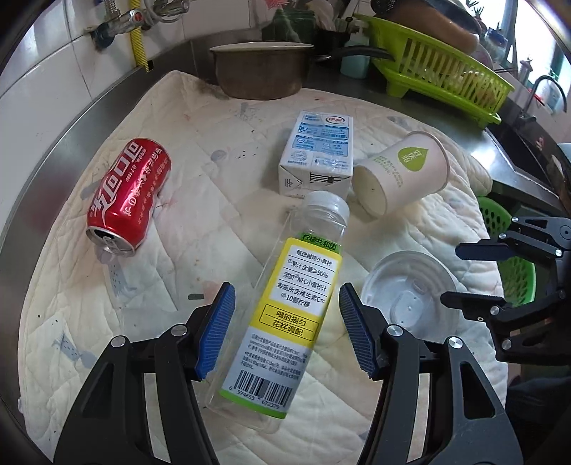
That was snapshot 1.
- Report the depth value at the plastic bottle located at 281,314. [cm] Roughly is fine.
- About 11 centimeters.
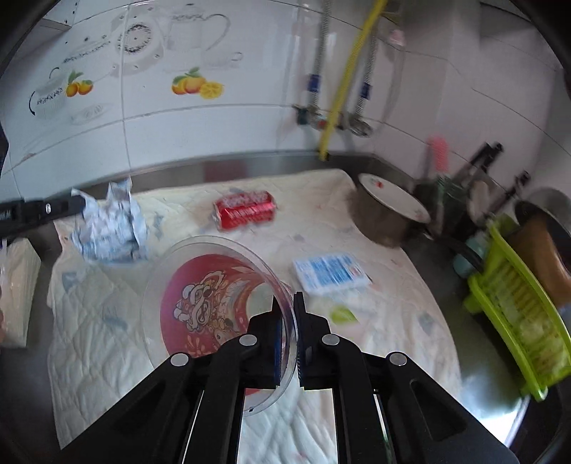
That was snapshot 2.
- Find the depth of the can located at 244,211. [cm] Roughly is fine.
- Looks like 39 centimeters.
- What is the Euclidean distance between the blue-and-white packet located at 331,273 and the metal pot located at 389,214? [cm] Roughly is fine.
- They're about 19 centimeters apart.
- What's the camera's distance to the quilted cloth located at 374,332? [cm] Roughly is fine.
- 29 centimeters or so.
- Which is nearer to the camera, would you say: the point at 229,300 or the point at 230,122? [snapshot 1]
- The nearer one is the point at 229,300.
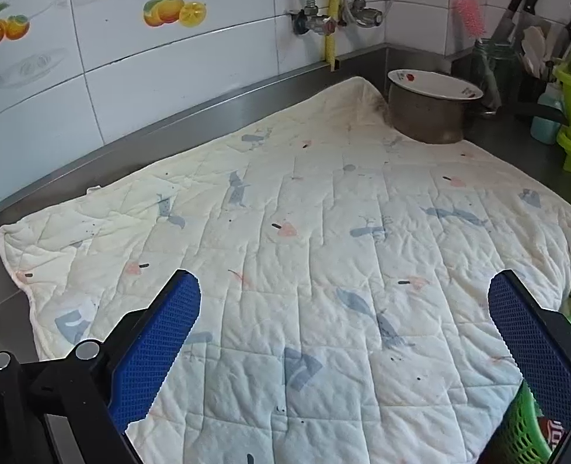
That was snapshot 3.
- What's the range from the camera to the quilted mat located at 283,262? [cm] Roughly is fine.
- Roughly 43 centimeters.
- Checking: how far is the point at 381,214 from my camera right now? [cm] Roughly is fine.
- It's about 47 centimeters away.
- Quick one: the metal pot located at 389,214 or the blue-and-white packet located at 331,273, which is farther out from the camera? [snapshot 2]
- Probably the metal pot.
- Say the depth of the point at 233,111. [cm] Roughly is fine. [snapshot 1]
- 31 centimeters.
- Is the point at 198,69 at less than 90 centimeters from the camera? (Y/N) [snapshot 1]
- Y.
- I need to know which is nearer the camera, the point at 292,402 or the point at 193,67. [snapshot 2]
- The point at 292,402 is nearer.
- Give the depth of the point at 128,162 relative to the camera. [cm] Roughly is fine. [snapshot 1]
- Depth: 16 centimeters.
